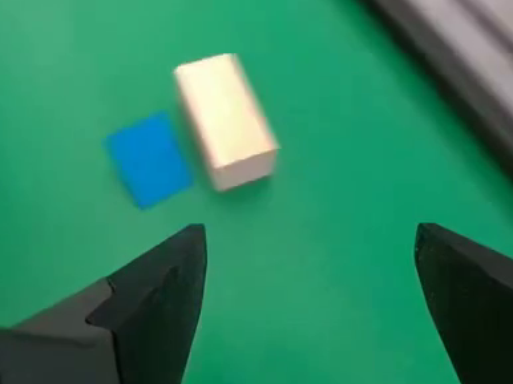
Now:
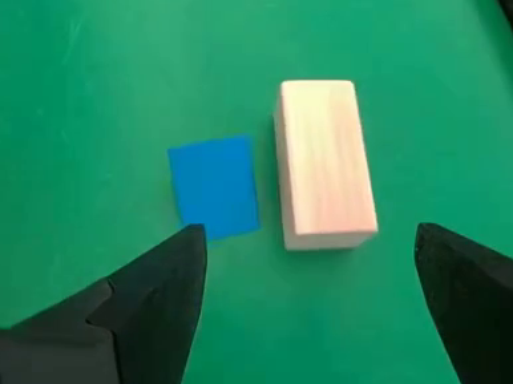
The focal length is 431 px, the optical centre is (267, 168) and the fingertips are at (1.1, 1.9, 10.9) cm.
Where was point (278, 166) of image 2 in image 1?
[191, 129]
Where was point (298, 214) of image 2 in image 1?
[215, 154]
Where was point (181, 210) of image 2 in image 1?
[128, 183]
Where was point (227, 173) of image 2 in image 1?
[155, 142]
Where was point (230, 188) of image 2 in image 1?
[160, 154]
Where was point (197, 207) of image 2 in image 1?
[141, 177]
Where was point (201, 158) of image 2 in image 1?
[131, 135]
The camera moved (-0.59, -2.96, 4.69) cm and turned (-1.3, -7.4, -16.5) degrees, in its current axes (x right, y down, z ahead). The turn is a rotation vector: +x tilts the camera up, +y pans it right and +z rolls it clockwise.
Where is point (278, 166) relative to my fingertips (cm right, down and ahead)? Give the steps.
Same point in image 1: (191, 129)
Lens distortion: small
With the camera's turn undone = (191, 129) rotated by (1.3, 7.4, 16.5) degrees = (262, 108)
Parallax in y = 108 - 166 = -58 px
Pixels from centre = 108 - 168 = -60 px
Depth = (focal length * move down - pixels from centre * move ahead) / parallax = (431 * (-2.96) - (-60) * 4.69) / (-58) = (-1275.76 - (-281.4)) / (-58) = -994.36 / (-58) = 17.1 cm
Right of the camera = (x - centre x) * depth / focal length = (278 - 267) * 17.1 / 431 = 0.4 cm
Down from the camera = (y - centre y) * depth / focal length = (166 - 168) * 17.1 / 431 = -0.1 cm
Offset = (right, down, depth) - fingertips = (0.4, -0.1, 17.1) - (1.1, 1.9, 10.9) = (-0.7, -2.0, 6.2) cm
Would closing now pinch that exact spot? no
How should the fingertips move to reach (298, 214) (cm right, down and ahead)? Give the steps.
Same point in image 1: (215, 154)
Lens distortion: small
With the camera's turn undone = (215, 154) rotated by (1.3, 7.4, 16.5) degrees = (278, 138)
Parallax in y = 138 - 214 = -76 px
Pixels from centre = 138 - 168 = -30 px
Depth = (focal length * move down - pixels from centre * move ahead) / parallax = (431 * (-2.96) - (-30) * 4.69) / (-76) = (-1275.76 - (-140.7)) / (-76) = -1135.06 / (-76) = 14.9 cm
Right of the camera = (x - centre x) * depth / focal length = (298 - 267) * 14.9 / 431 = 1.1 cm
Down from the camera = (y - centre y) * depth / focal length = (214 - 168) * 14.9 / 431 = 1.6 cm
Offset = (right, down, depth) - fingertips = (1.1, 1.6, 14.9) - (1.1, 1.9, 10.9) = (0.0, -0.3, 4.0) cm
Would closing now pinch that exact spot? no
